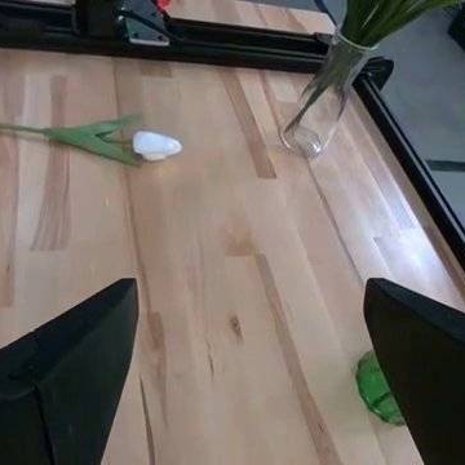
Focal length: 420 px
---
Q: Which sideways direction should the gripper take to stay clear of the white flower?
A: right
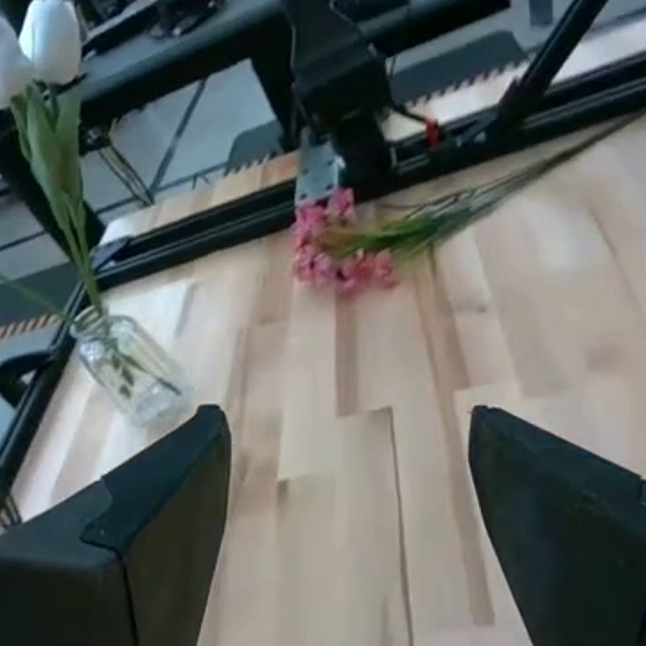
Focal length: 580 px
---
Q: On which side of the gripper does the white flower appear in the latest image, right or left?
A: left
